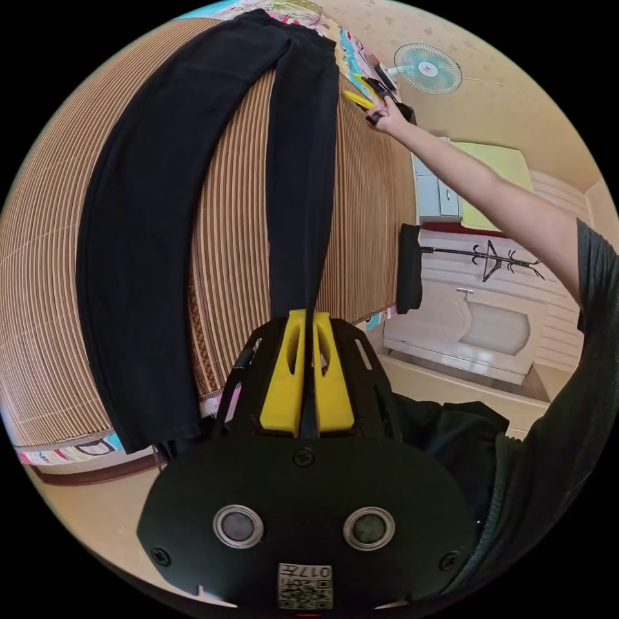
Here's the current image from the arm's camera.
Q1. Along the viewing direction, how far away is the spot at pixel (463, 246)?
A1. 167.0 cm from the camera.

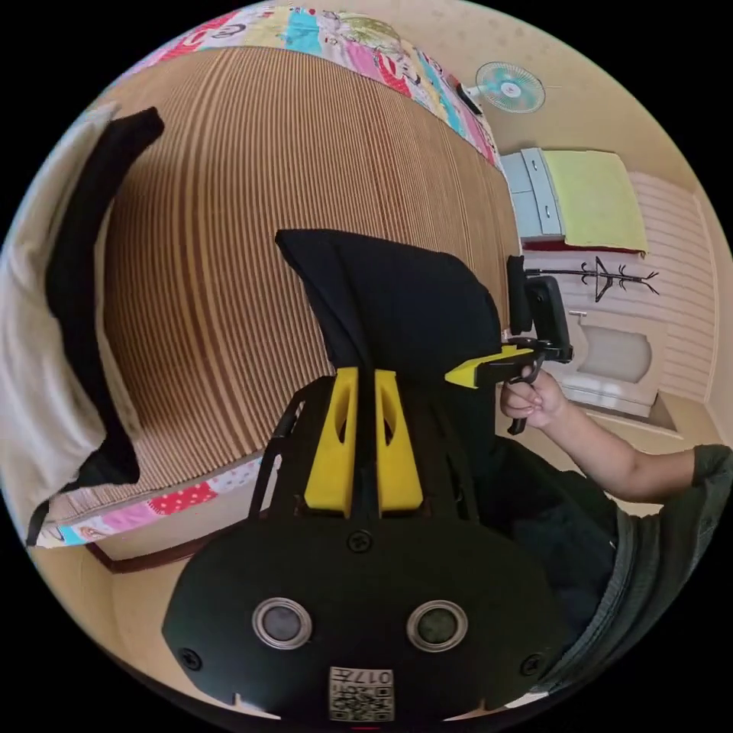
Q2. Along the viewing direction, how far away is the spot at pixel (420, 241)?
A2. 45.9 cm from the camera.

